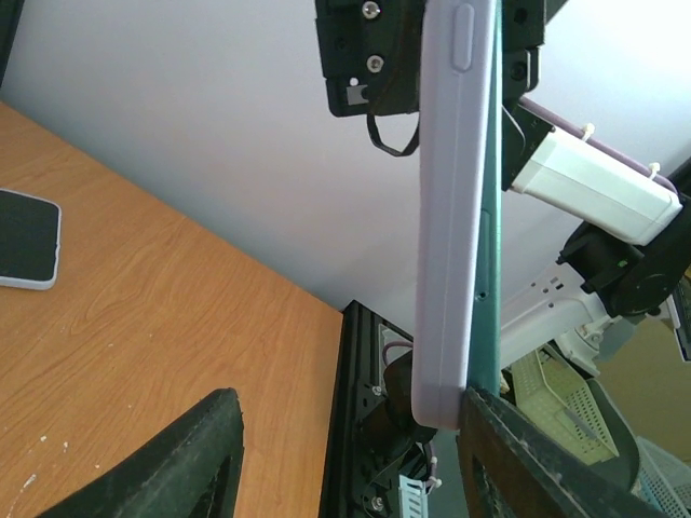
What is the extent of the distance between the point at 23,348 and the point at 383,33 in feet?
1.394

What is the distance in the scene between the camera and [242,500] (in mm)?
411

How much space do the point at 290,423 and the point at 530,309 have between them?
0.312 m

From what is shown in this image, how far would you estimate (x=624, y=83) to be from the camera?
61.6 cm

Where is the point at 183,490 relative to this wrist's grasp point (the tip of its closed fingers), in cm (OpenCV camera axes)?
(-2.6, 0.1, -3.0)

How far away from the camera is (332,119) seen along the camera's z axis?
26.85 inches

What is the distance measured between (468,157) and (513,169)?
0.822ft

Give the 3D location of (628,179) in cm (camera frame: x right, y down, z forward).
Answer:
(23.8, -6.7, 34.6)

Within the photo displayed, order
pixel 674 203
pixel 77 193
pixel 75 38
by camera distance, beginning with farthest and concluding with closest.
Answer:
pixel 75 38, pixel 77 193, pixel 674 203

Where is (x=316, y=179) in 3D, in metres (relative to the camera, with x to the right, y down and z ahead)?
(-0.043, -0.139, 0.731)

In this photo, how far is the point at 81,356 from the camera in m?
0.422

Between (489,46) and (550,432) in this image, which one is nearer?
(489,46)

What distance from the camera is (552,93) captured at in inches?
24.71

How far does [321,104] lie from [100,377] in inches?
19.36

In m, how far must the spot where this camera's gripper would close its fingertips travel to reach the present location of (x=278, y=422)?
0.451

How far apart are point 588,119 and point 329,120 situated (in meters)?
0.400

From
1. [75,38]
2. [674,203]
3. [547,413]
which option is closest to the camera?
[674,203]

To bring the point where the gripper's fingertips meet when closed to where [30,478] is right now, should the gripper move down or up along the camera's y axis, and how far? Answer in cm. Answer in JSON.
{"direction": "down", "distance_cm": 13.5}

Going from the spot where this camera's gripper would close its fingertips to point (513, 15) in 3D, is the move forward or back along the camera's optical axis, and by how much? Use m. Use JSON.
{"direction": "forward", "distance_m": 0.095}

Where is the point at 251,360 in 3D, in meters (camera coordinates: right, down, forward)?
(-0.120, 0.133, 0.557)

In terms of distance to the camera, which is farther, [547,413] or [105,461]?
[547,413]

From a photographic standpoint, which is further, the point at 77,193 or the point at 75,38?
the point at 75,38

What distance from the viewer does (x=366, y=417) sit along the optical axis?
566mm

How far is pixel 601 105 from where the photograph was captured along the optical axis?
631 millimetres

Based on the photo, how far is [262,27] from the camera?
62.8 cm

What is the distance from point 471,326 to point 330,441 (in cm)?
48.8

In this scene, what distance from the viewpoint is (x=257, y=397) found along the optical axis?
518mm
